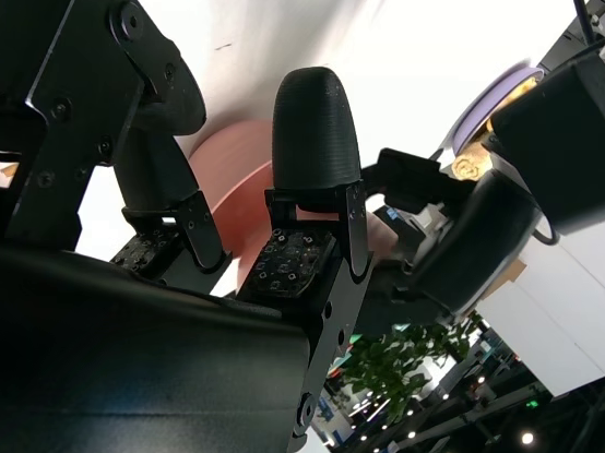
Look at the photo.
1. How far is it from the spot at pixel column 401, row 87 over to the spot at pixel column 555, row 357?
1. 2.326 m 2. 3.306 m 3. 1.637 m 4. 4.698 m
1
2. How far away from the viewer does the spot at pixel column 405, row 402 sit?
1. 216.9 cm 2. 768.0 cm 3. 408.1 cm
3
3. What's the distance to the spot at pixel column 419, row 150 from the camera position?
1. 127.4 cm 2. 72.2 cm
2
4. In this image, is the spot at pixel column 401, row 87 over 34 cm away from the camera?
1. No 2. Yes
2
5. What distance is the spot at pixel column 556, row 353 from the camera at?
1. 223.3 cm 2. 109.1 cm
1
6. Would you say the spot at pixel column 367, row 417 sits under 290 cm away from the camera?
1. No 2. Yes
1
